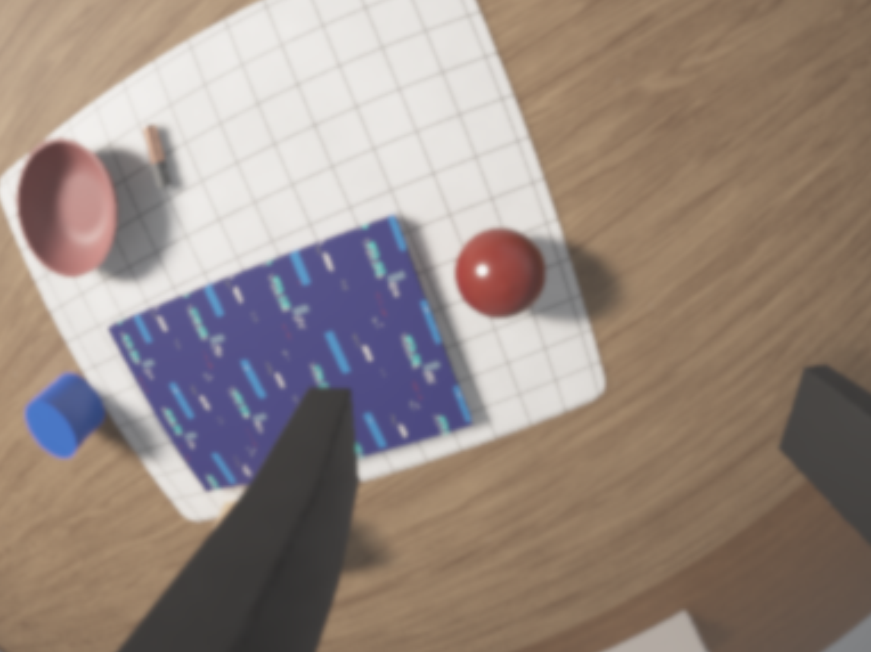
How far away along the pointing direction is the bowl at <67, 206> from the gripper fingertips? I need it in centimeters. 21.6
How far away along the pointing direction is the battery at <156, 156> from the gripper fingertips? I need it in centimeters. 21.3
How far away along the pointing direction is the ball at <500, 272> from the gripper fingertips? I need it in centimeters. 17.8
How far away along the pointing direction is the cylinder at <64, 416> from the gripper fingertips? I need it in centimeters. 17.6
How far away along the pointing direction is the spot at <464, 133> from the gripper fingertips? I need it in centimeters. 23.0
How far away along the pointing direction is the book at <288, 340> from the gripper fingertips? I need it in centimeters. 21.8
